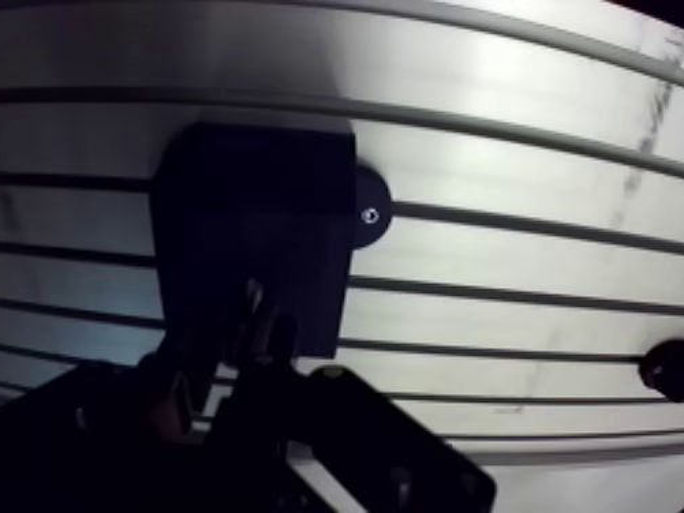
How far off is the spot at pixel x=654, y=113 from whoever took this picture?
Depth: 0.222 m.
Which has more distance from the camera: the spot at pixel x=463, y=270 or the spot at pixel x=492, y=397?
The farther one is the spot at pixel x=492, y=397.
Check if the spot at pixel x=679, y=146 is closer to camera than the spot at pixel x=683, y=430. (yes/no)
Yes.
